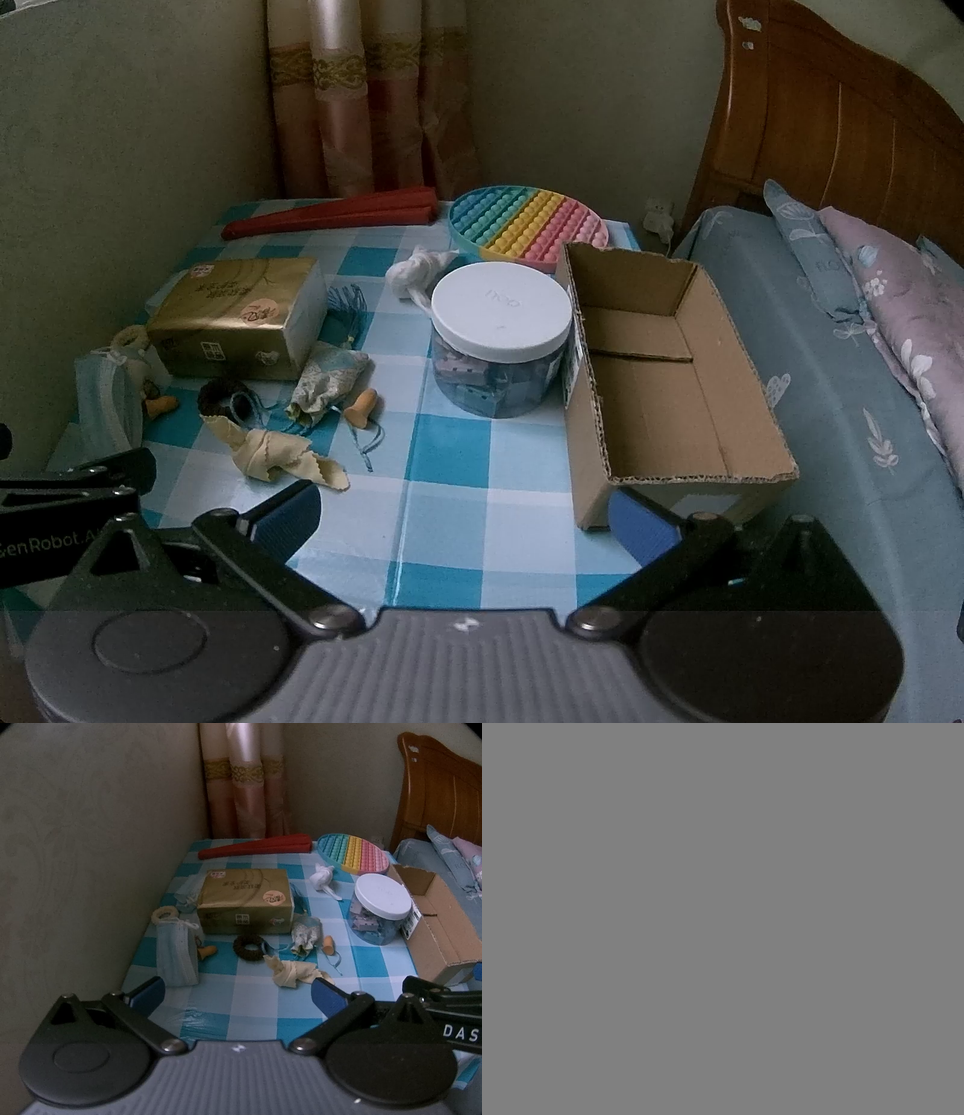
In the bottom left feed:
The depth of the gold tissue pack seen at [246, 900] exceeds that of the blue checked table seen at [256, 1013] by 5.0 centimeters.
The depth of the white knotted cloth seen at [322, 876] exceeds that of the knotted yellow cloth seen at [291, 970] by 11.1 centimeters.
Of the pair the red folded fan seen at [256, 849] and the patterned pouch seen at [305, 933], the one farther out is the red folded fan.
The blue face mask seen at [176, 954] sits 27.2 centimeters from the camera.
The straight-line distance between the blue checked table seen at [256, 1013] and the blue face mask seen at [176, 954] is 12.3 centimeters.
